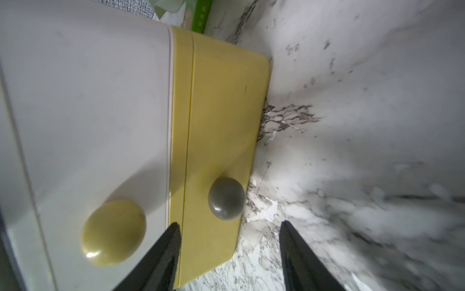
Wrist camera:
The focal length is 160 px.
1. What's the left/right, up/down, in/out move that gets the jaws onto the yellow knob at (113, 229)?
5.4 cm to the left / 1.8 cm up / 1.1 cm back
